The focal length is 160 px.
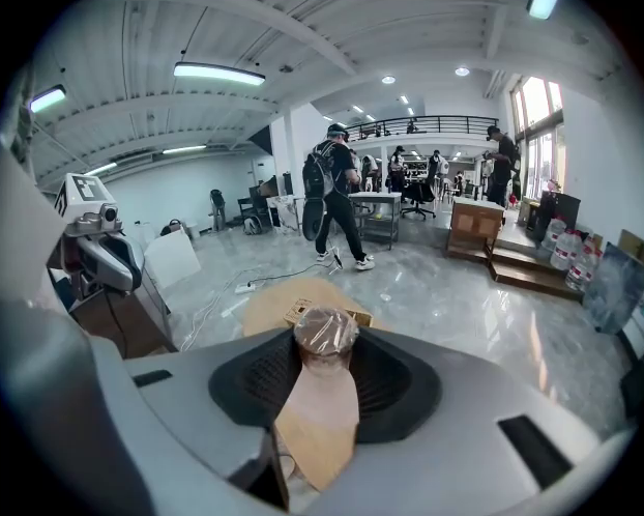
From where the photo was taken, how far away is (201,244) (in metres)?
3.67

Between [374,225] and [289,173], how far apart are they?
7.887 feet

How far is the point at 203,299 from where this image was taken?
1.56 meters

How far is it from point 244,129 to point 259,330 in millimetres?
5321

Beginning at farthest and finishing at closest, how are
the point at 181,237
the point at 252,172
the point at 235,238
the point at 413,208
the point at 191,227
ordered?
the point at 252,172, the point at 191,227, the point at 235,238, the point at 413,208, the point at 181,237

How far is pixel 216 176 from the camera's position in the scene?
470.4 centimetres

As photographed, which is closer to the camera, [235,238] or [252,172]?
[235,238]

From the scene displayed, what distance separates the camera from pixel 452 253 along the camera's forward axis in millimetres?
1764

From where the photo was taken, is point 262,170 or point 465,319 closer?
point 465,319

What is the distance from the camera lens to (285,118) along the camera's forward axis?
8.449 feet

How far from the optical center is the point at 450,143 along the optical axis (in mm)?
4570

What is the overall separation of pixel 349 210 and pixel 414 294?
1.07 m

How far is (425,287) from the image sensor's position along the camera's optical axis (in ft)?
4.59

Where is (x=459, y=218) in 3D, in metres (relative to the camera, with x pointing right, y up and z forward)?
(1.672, 0.477, 1.495)

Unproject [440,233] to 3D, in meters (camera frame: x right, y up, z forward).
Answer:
(1.809, 0.363, 2.020)

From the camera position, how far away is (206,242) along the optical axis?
3.65 m

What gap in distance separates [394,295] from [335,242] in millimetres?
1506
